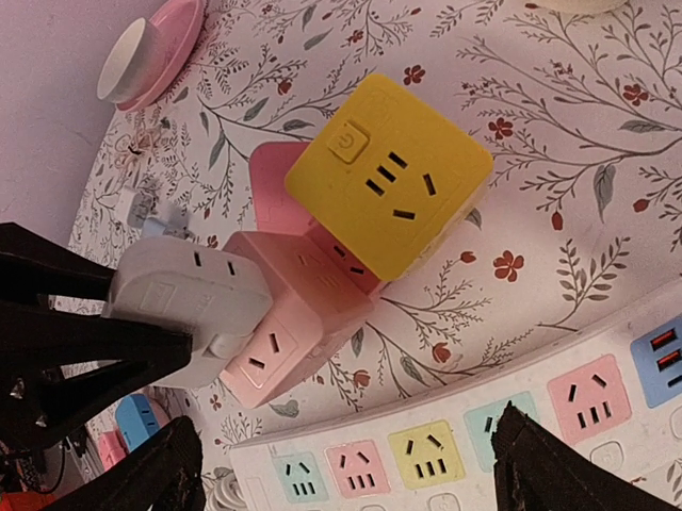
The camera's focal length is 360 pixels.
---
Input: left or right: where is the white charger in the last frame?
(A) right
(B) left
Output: (B) left
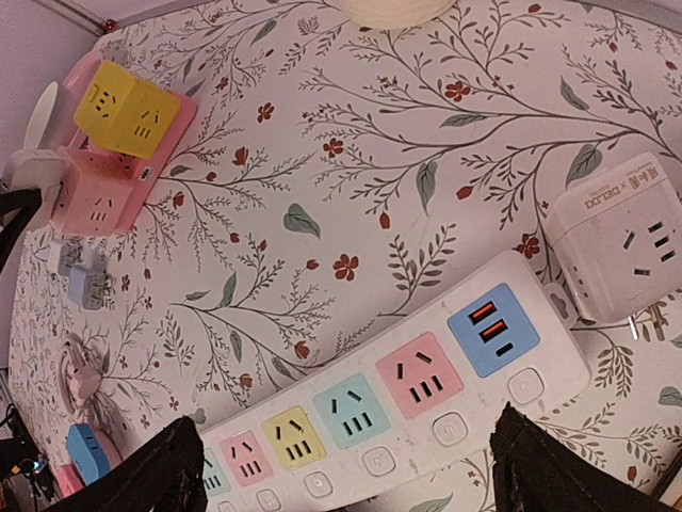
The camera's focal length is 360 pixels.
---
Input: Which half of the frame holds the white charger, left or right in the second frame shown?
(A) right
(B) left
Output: (A) right
